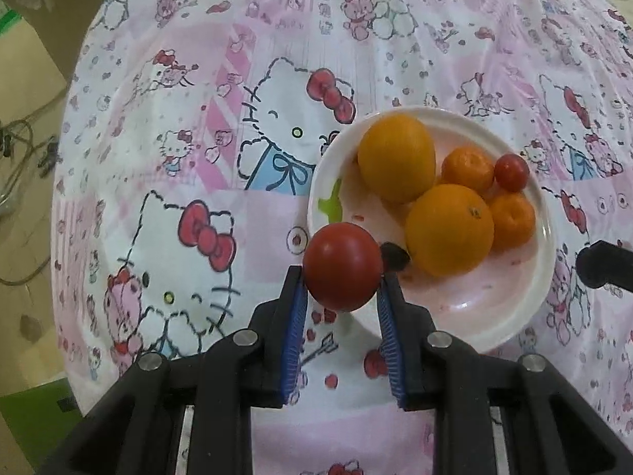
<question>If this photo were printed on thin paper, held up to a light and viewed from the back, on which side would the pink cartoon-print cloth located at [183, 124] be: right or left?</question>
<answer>right</answer>
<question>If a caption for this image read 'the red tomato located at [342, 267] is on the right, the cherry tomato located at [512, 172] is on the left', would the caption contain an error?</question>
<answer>yes</answer>
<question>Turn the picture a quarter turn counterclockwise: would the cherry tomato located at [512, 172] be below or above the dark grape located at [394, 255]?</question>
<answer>above</answer>
